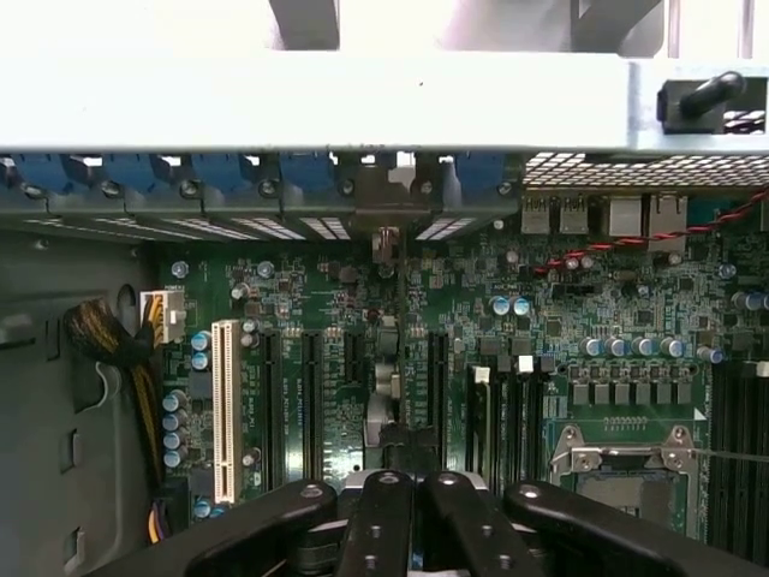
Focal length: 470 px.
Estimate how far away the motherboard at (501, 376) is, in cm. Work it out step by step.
Real size ~ 27.4 cm
Edge pixels: (163, 364), (712, 384)
Size in pixels = sqrt((712 - 163)**2 + (384 - 364)**2) = 549 px
Distance = focal length * real size / size in pixels = 470 * 27.4 / 549 = 23.5 cm
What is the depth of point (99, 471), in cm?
19.2
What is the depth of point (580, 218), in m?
0.22
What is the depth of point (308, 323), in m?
0.23
